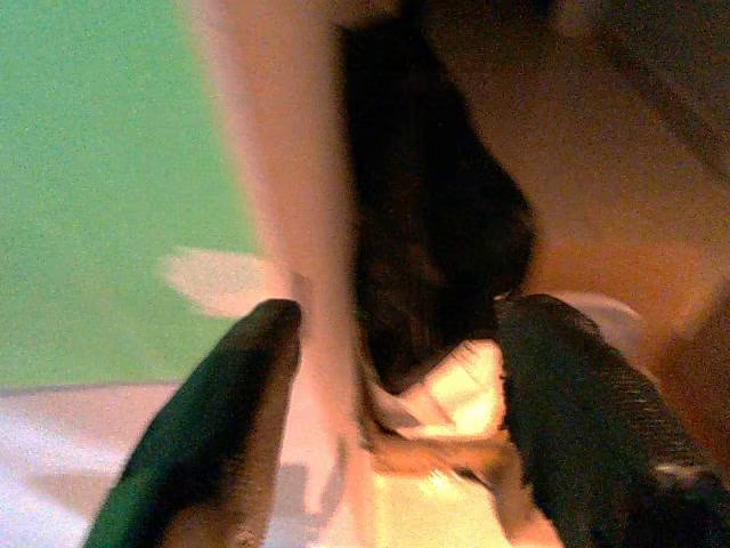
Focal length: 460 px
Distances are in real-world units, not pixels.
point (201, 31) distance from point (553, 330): 114 mm
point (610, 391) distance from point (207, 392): 59 mm
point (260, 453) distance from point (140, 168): 114 mm
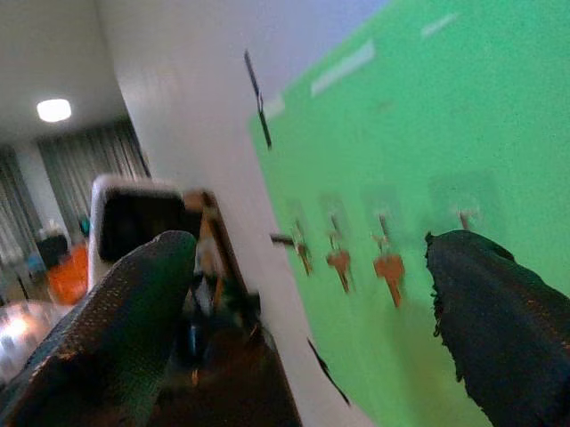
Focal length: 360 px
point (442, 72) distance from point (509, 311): 202 mm
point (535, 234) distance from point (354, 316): 266 mm
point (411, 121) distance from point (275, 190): 312 mm
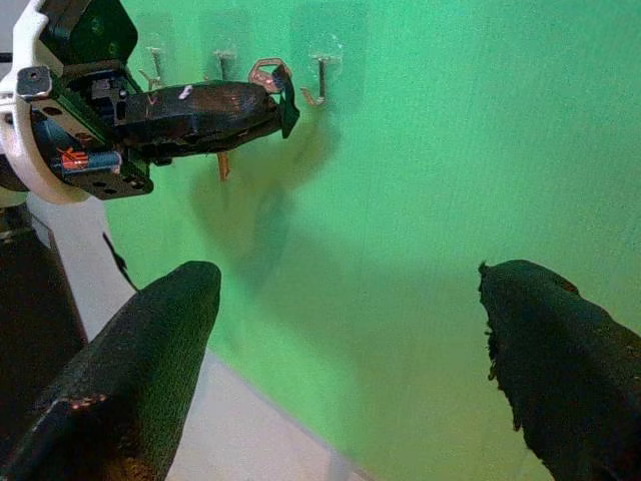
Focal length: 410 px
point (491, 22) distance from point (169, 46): 244 mm
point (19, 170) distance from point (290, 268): 181 mm
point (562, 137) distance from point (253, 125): 137 mm
